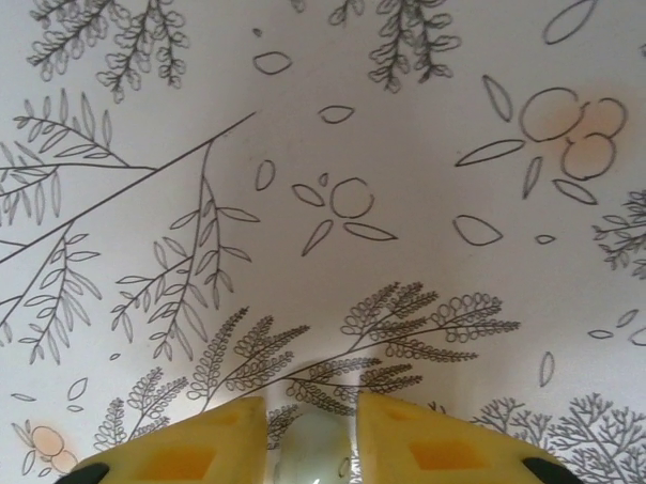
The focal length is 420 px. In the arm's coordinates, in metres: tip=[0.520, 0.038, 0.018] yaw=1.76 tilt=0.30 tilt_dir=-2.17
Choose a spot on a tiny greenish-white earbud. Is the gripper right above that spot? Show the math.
Tiny greenish-white earbud: at (311, 474)
Going straight down, the gripper lands at: (312, 415)
Offset right in the picture ≈ 0.002 m
Offset up in the picture ≈ -0.005 m
Picture right, in the arm's axes = (cos(yaw), sin(yaw)) = (cos(1.76), sin(1.76)) = (-0.188, 0.982)
Picture up, in the arm's axes = (-sin(yaw), cos(yaw)) = (-0.982, -0.188)
Move = offset right × picture right + offset up × picture up = 0.002 × (-0.188, 0.982) + (-0.005) × (-0.982, -0.188) = (0.005, 0.003) m
Goal = tip + move = (0.520, 0.038) + (0.005, 0.003) = (0.525, 0.041) m
Distance to move = √(0.005² + 0.003²) = 0.006 m
Lined up (within 0.02 m)? 0.006 < 0.02, so yes
